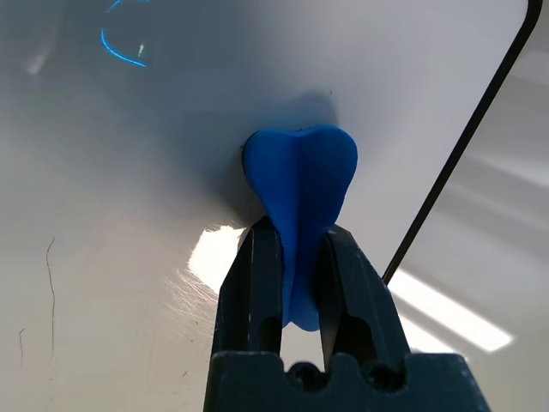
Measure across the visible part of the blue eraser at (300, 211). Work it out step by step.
True span ≈ 6.8 cm
Edges: (300, 130), (300, 327)
Apparent span = 327 − 130 = 197 px
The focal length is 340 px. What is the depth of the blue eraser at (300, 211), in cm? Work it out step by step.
Distance = focal length × true span / apparent span = 340 × 6.8 / 197 = 11.7 cm
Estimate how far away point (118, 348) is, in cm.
14.2
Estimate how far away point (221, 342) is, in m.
0.075
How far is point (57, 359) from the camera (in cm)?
13.5
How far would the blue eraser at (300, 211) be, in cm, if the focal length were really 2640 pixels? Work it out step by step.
Distance = focal length × true span / apparent span = 2640 × 6.8 / 197 = 91.1 cm
